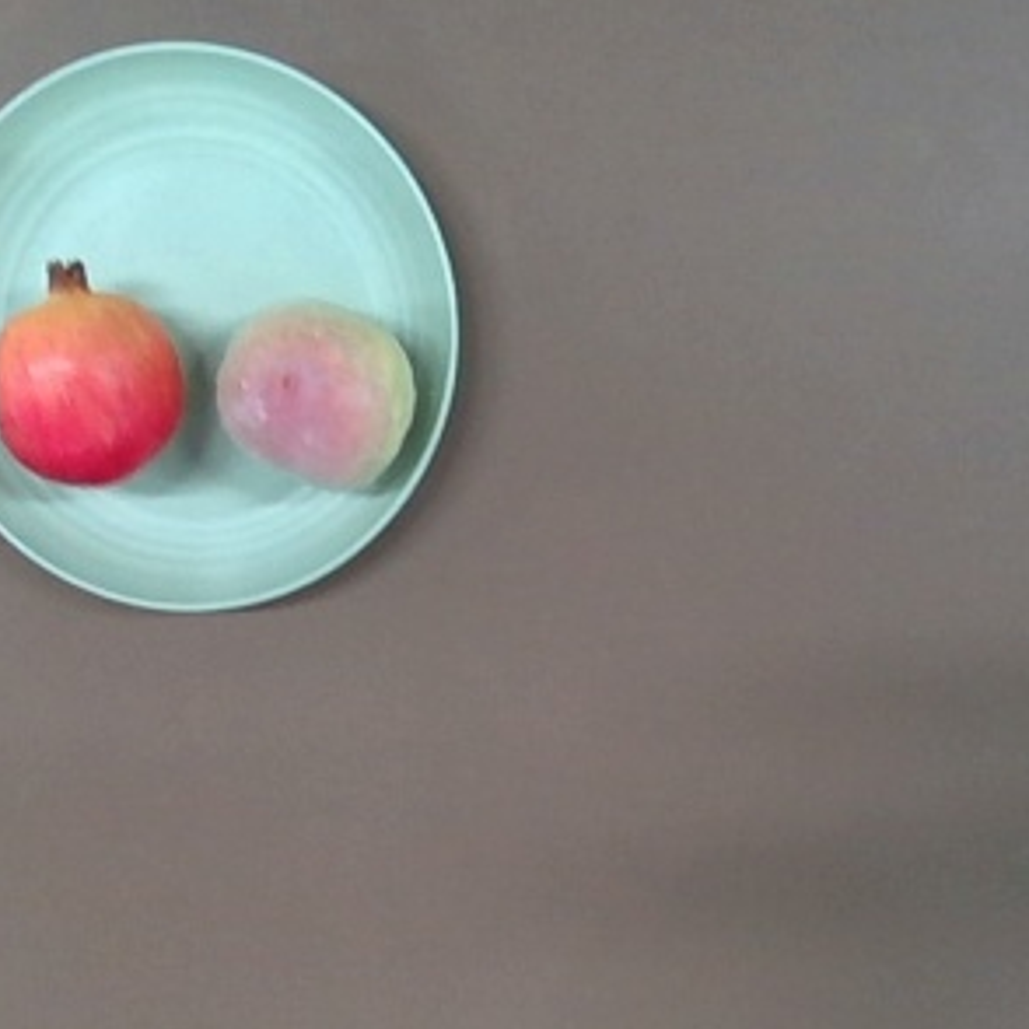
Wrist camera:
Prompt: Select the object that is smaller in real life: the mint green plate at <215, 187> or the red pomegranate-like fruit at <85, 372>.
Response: the red pomegranate-like fruit

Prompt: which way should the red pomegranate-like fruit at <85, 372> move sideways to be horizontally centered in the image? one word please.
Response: right

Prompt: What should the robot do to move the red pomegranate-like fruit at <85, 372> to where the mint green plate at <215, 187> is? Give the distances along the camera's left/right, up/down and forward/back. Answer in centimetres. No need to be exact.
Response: 5 cm right, 9 cm up, 5 cm forward

